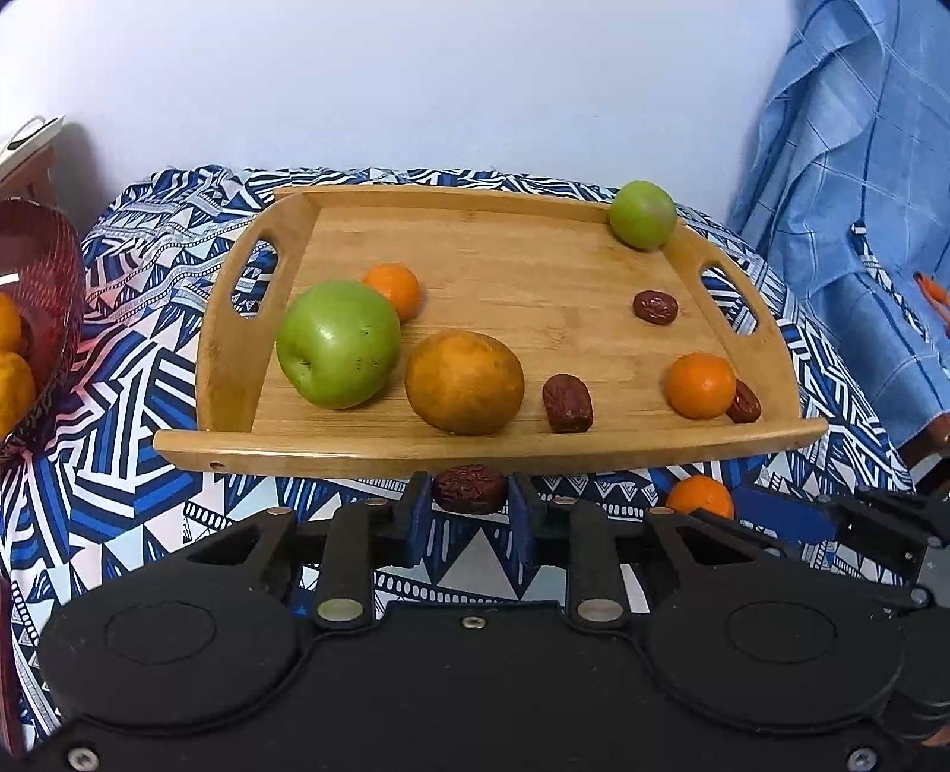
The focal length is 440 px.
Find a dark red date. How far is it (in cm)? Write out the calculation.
Location: (565, 395)
Endpoints: (545, 409), (590, 398)
Apparent size = √((590 − 545)² + (409 − 398)²) = 46 px
Real size ≈ 2.3 cm
Distance = focal length × real size ÷ apparent size = 440 × 2.3 ÷ 46 = 22.0 cm
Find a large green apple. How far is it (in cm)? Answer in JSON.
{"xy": [338, 339], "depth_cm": 17.5}
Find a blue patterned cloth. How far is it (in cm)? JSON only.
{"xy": [140, 384], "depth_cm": 21.5}
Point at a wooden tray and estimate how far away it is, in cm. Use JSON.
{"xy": [532, 272], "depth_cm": 30.6}
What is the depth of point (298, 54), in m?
0.363
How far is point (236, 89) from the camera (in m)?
0.375
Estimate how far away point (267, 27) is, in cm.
32.7
